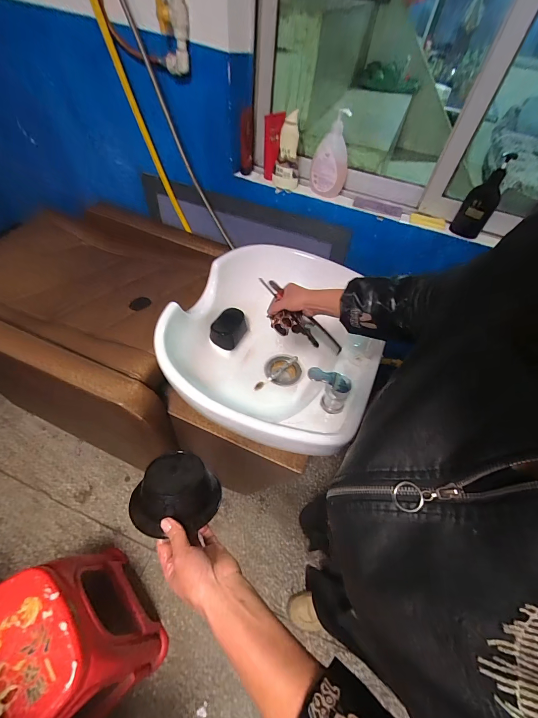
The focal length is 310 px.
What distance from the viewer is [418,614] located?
0.190 meters

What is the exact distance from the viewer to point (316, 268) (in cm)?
97.5

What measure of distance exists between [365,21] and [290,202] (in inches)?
35.03

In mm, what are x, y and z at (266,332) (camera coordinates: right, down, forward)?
(-7, -83, 978)

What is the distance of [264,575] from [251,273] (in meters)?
1.019

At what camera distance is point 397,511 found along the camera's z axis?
0.240 meters

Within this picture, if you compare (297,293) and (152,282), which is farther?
(152,282)

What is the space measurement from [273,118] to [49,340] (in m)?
0.839

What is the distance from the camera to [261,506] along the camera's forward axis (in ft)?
3.983

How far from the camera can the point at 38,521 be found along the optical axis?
1.136 m

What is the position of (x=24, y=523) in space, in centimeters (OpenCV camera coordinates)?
(-88.3, 59.5, 112.7)

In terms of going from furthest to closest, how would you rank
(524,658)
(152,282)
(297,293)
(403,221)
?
(152,282) → (403,221) → (297,293) → (524,658)

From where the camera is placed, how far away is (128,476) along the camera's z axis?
125.5cm

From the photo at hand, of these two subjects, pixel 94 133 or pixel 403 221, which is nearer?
pixel 403 221

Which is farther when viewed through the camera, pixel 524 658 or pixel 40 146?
pixel 40 146

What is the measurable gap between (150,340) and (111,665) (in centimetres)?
73.5

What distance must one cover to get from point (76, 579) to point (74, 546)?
1.261 ft

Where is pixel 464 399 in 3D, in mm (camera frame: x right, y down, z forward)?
(148, 31, 236)

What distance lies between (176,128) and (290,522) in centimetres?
141.1

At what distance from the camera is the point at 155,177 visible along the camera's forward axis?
1.053 meters

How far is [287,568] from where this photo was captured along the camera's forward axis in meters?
1.102

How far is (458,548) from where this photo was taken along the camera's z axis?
19.9cm

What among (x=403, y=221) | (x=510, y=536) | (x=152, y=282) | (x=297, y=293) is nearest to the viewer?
(x=510, y=536)
